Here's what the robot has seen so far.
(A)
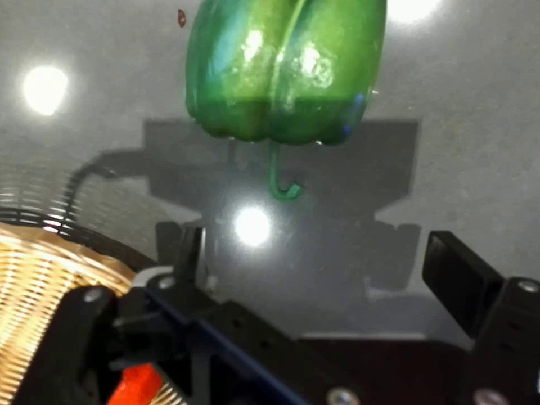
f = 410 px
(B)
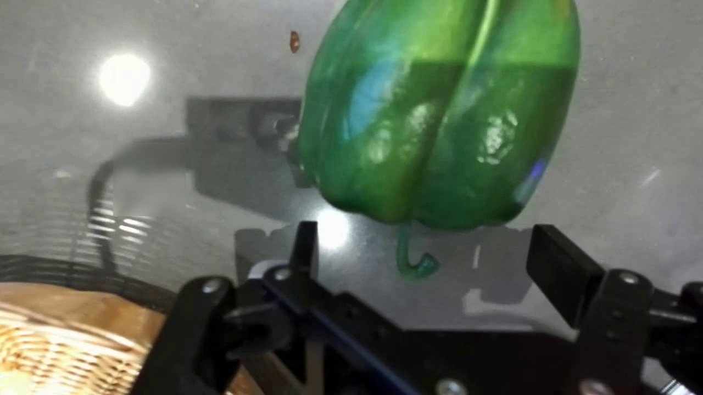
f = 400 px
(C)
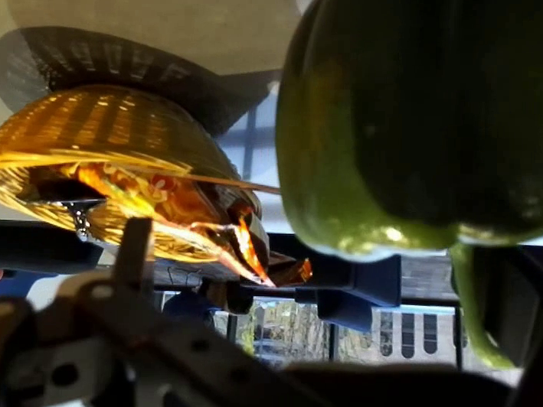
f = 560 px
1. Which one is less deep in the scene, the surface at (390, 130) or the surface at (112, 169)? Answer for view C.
the surface at (390, 130)
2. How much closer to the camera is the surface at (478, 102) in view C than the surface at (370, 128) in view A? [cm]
11.9 centimetres
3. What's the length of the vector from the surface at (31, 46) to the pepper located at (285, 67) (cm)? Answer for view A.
14.7 centimetres
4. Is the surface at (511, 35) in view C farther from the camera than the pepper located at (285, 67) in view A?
nope
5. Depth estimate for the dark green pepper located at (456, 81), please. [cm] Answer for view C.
12.7 centimetres
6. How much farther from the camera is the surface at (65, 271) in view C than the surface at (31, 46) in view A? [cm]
195.8 centimetres
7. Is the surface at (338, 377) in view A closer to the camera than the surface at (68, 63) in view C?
yep
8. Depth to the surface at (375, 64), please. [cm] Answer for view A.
16.5 centimetres
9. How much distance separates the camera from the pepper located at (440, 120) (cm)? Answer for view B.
10.7 centimetres
